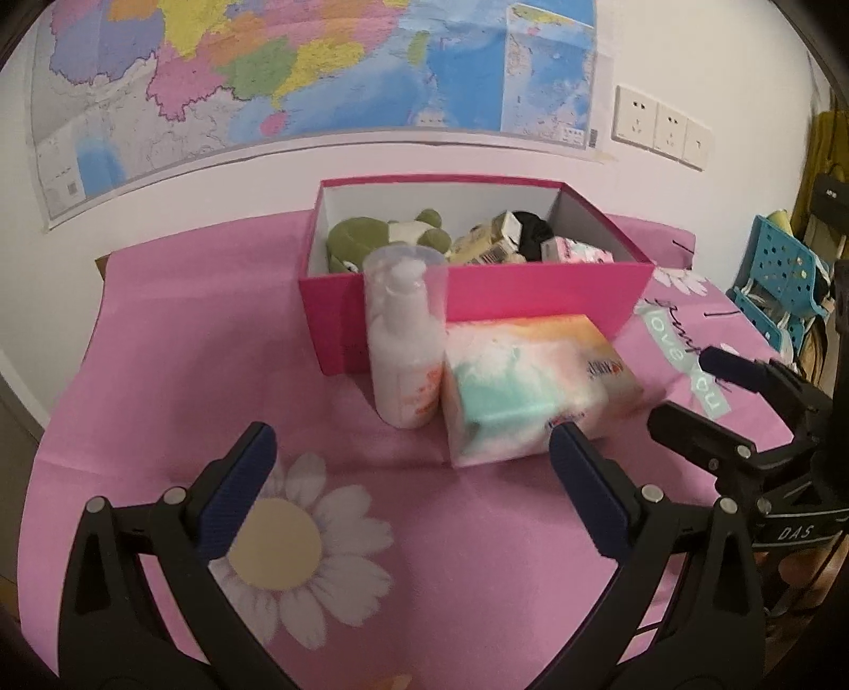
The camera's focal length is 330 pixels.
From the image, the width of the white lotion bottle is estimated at 45 mm.
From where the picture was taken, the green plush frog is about 298 mm away.
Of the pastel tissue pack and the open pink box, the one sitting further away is the open pink box.
